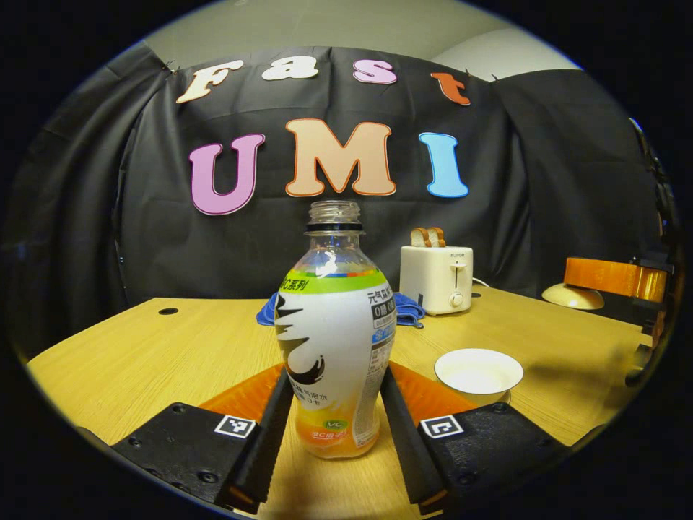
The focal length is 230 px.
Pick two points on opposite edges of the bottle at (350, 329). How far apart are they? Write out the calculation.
True span ≈ 5.4 cm
Edges: (275, 329), (395, 329)
Span in pixels = 395 − 275 = 120 px
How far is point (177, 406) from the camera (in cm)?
6.1
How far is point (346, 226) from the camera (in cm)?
10.2
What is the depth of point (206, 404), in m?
0.076
